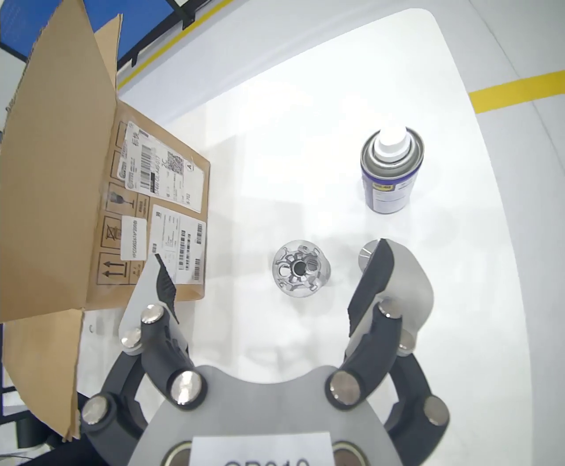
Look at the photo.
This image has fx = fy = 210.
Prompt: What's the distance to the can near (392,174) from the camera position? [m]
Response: 0.157 metres

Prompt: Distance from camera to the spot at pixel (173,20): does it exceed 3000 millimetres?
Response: no

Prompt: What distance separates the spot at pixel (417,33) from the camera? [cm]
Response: 24.6 centimetres

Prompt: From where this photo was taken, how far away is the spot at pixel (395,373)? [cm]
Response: 7.8 centimetres

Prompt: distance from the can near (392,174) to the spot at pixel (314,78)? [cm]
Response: 23.8 centimetres

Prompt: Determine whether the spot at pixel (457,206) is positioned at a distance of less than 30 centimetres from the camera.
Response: yes

